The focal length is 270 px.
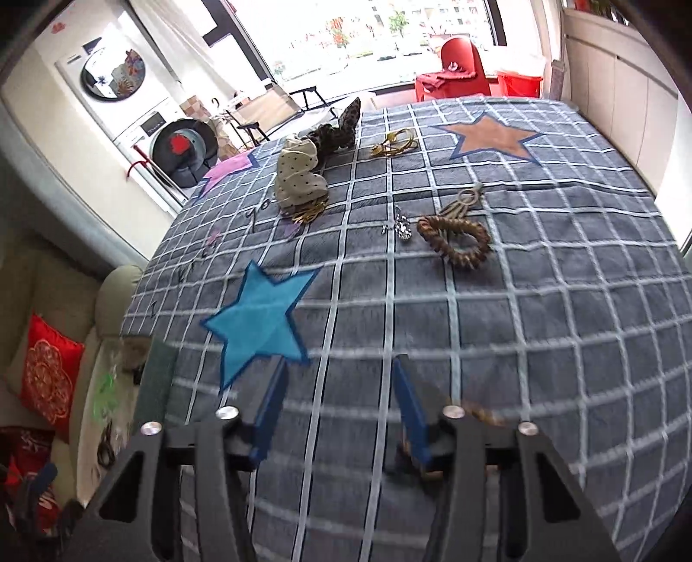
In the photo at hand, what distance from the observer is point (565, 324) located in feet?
0.41

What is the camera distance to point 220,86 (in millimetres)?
1369

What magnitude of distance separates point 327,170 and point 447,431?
0.32 metres

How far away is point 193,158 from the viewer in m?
1.46

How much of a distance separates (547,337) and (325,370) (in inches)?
5.90

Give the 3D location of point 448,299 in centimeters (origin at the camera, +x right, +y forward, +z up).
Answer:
(7.4, 16.8, -0.3)

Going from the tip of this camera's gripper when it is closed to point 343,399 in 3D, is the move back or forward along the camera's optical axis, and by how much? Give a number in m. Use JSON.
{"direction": "forward", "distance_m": 0.031}

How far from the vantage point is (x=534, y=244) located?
16.0 cm

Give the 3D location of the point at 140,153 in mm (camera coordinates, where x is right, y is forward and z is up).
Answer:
(-886, 813, 636)

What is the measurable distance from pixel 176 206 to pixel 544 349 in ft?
5.22

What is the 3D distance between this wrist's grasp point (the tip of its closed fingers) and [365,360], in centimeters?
4.3

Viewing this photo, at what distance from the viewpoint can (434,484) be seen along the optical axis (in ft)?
0.37

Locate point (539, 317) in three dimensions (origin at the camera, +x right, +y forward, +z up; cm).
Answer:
(12.9, 13.6, -1.4)

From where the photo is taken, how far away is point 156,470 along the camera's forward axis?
0.154 feet

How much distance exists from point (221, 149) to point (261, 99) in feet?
1.74

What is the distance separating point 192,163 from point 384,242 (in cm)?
185.5

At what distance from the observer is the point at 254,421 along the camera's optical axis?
0.07 m

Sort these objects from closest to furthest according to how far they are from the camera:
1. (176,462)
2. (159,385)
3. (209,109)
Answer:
1. (176,462)
2. (159,385)
3. (209,109)

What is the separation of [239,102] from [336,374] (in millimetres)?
1842

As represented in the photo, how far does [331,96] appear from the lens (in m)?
1.66

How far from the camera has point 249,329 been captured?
220 millimetres

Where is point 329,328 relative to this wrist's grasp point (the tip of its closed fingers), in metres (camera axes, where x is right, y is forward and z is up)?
(-0.008, 0.062, 0.013)

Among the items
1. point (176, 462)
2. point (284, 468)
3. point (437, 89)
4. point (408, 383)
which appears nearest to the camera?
point (176, 462)

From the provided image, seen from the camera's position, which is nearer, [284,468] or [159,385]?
[284,468]

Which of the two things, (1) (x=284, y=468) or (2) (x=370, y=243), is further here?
(2) (x=370, y=243)

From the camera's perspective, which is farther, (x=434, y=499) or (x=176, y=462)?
(x=434, y=499)

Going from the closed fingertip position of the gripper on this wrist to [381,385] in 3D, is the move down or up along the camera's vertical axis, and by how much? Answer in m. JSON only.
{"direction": "down", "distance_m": 0.019}
